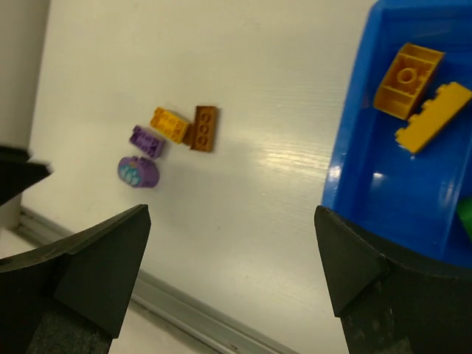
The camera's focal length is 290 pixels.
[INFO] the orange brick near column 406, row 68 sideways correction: Right 0.146 metres
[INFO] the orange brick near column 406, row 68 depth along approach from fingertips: 0.148 metres
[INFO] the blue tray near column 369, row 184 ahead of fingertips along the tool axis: 0.104 metres
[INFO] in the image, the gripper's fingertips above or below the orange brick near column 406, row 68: Below
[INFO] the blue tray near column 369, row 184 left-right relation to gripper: Right
